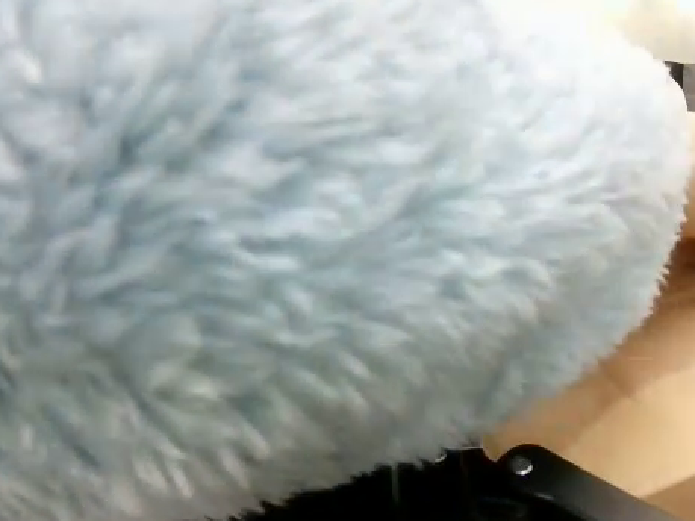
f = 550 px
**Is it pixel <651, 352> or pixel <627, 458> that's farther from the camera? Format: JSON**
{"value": "pixel <651, 352>"}

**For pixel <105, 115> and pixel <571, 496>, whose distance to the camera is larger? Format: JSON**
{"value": "pixel <571, 496>"}

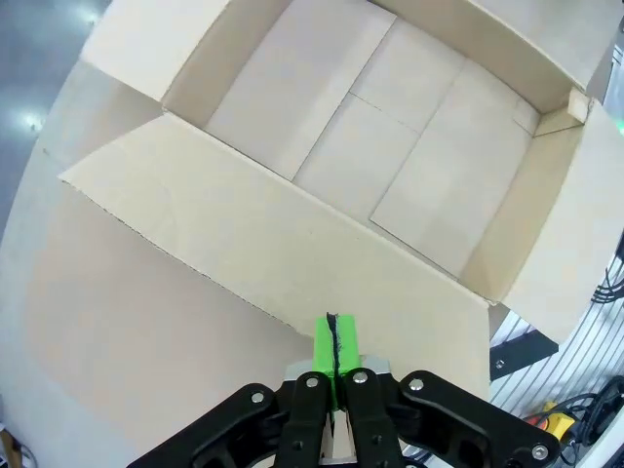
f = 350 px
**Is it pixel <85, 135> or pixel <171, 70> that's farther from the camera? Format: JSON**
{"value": "pixel <85, 135>"}

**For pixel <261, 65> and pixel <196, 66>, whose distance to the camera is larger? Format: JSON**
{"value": "pixel <261, 65>"}

